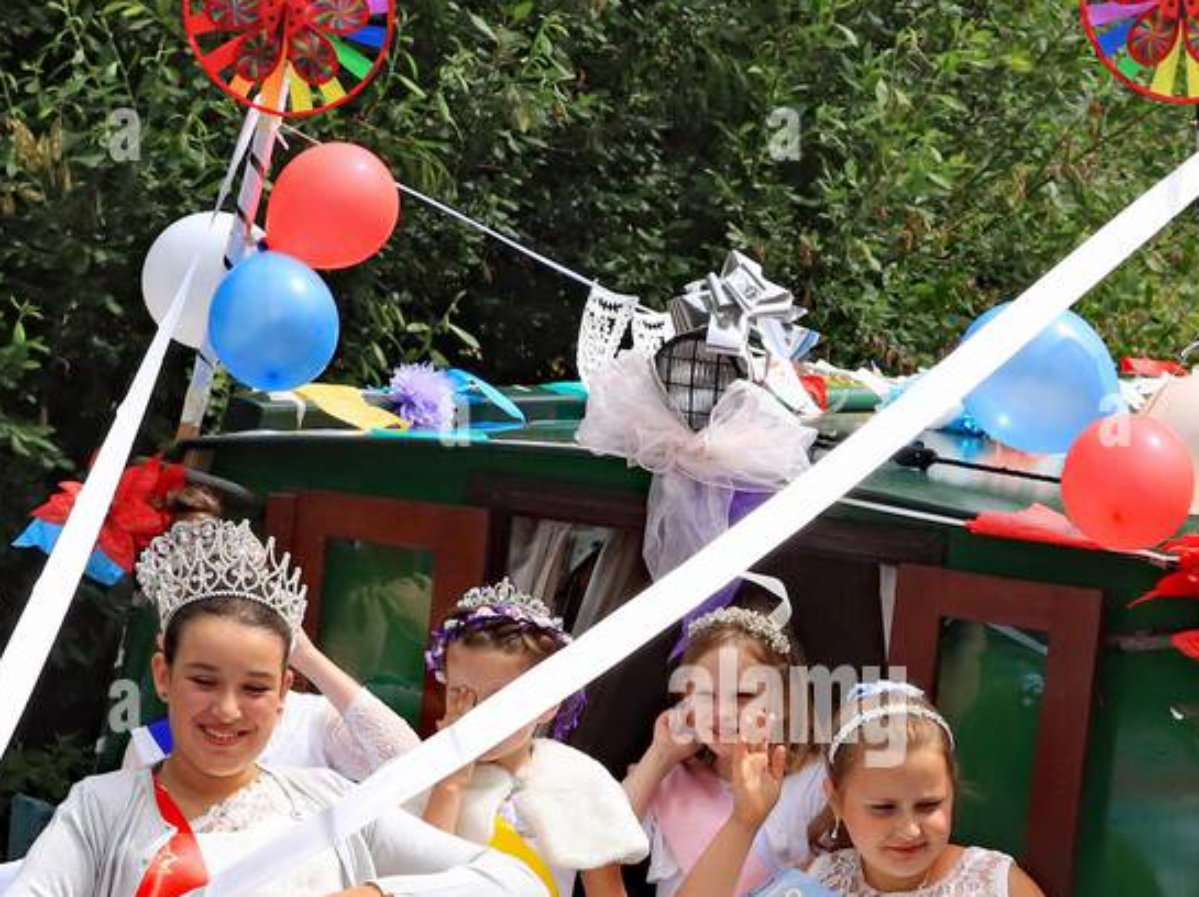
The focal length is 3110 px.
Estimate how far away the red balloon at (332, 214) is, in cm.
622.7
